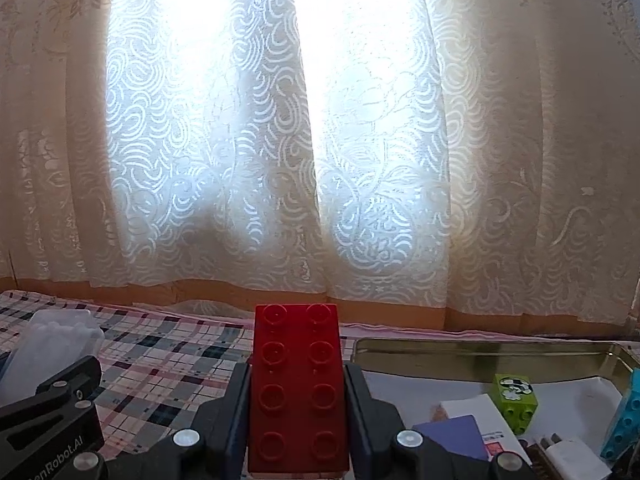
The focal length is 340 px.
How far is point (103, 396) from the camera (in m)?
0.260
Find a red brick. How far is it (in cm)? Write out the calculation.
Location: (298, 392)
Edge pixels: (249, 390), (344, 390)
Span in pixels = 344 - 249 = 95 px
True span ~ 3.0 cm
Depth = focal length * true span / span in pixels = 340 * 3.0 / 95 = 10.7 cm
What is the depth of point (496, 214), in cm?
32.1
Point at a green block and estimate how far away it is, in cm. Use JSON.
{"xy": [515, 395], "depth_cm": 20.4}
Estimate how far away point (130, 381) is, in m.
0.288
